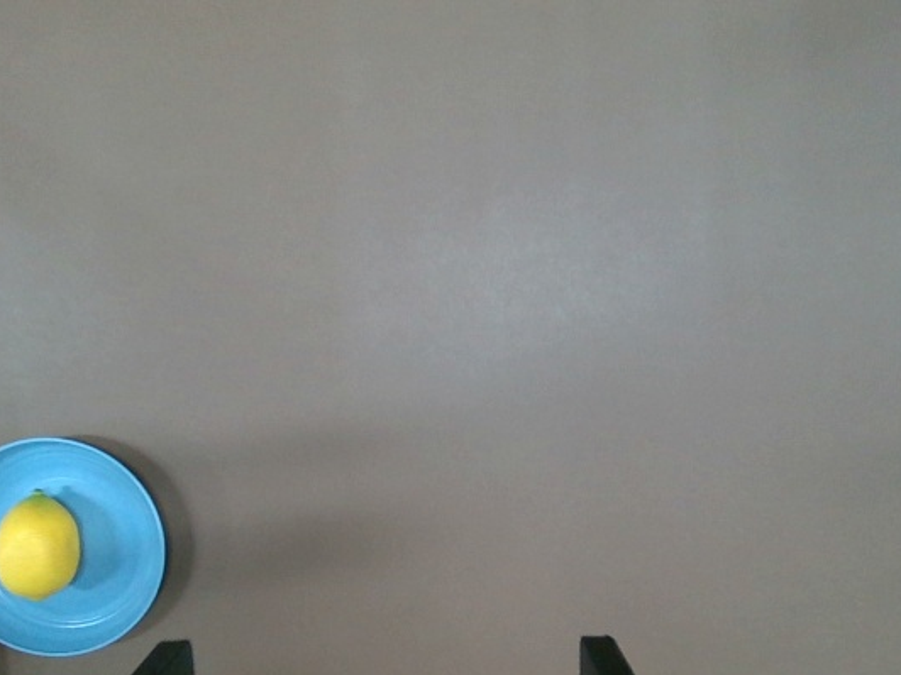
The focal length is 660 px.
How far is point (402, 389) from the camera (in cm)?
59.1
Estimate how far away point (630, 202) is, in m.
0.575
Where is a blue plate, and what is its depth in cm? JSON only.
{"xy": [107, 508], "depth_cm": 59.2}
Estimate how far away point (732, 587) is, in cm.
61.3
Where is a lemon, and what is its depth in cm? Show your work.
Pixel: (36, 545)
Edge pixels: (3, 517), (69, 583)
Span in the image = √((69 − 3)² + (583 − 517)²) = 93 px
Physical span ≈ 7.7 cm
Distance from the camera = focal length × physical span / span in the image = 660 × 7.7 / 93 = 54.6 cm
